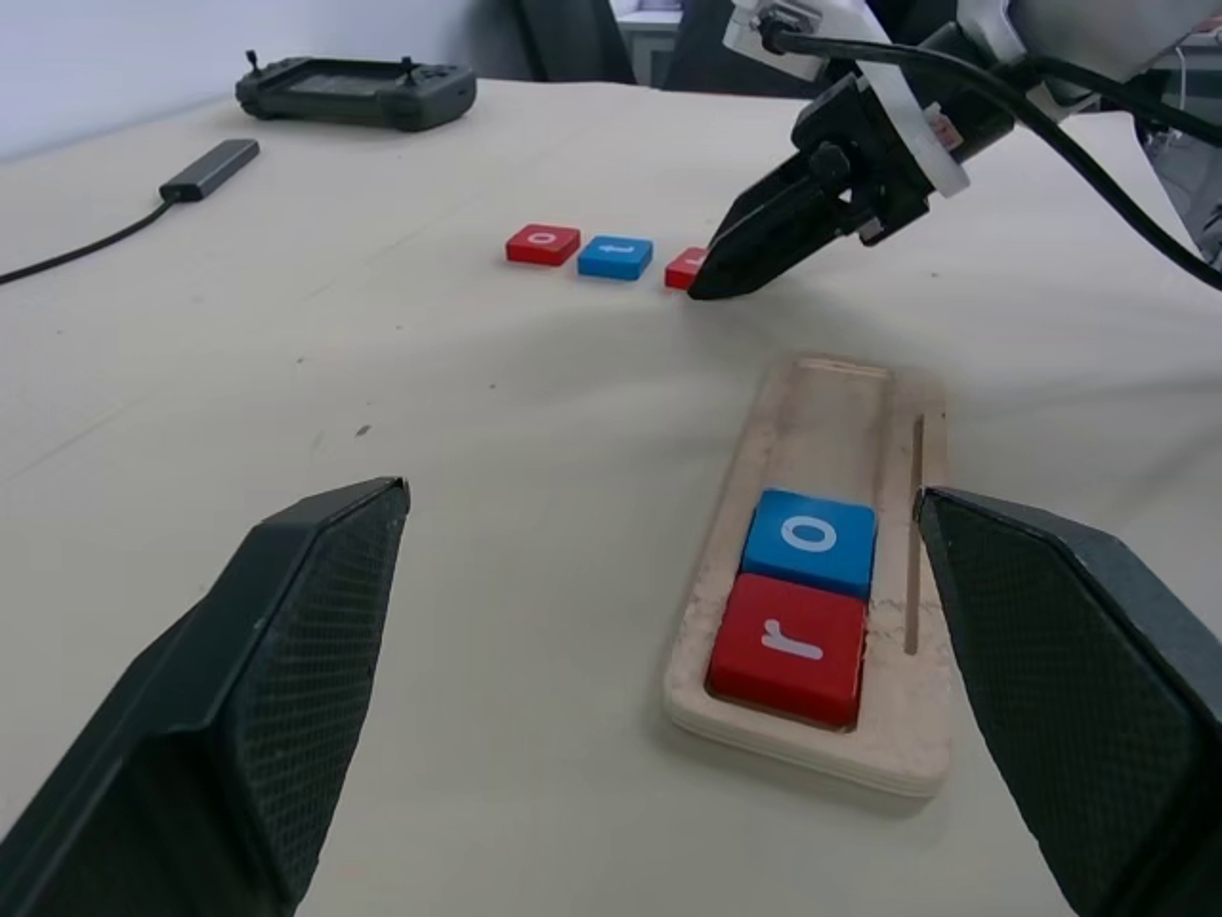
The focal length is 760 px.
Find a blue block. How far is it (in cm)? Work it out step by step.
Position in the image: (808, 539)
Endpoints: (751, 527), (872, 554)
Apparent size = √((872 − 751)² + (554 − 527)²) = 124 px
Physical size ≈ 3.0 cm
Depth = focal length × physical size ÷ apparent size = 760 × 3.0 ÷ 124 = 18.4 cm
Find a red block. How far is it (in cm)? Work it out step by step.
Position in the image: (791, 640)
Endpoints: (720, 631), (861, 667)
Apparent size = √((861 − 720)² + (667 − 631)²) = 146 px
Physical size ≈ 3.0 cm
Depth = focal length × physical size ÷ apparent size = 760 × 3.0 ÷ 146 = 15.6 cm
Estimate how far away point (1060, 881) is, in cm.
7.1
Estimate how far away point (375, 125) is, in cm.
62.1
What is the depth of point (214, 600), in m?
0.065
